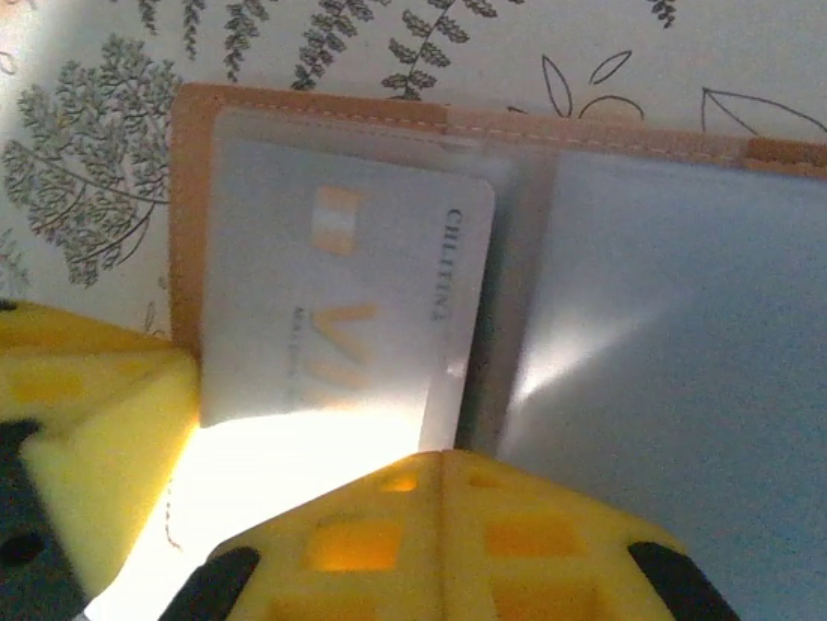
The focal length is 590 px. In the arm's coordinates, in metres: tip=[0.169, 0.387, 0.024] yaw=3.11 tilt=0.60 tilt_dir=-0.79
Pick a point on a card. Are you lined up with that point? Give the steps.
Card: at (342, 307)
Where the gripper would land if lowered straight down: (460, 467)
Error right in the image ≈ -0.018 m
Error up in the image ≈ 0.027 m
Image right, in the arm's axes = (cos(yaw), sin(yaw)) = (cos(3.11), sin(3.11)) = (-1.000, 0.032)
Image up, in the arm's axes = (-sin(yaw), cos(yaw)) = (-0.032, -1.000)
Move = error right * image right + error up * image up = -0.018 * (-1.000, 0.032) + 0.027 * (-0.032, -1.000) = (0.017, -0.028) m
Goal = tip + move = (0.169, 0.387) + (0.017, -0.028) = (0.186, 0.359) m
Distance to move = sqrt(0.017^2 + (-0.028)^2) = 0.033 m
Lined up (within 0.02 m)? 0.033 >= 0.02, so no
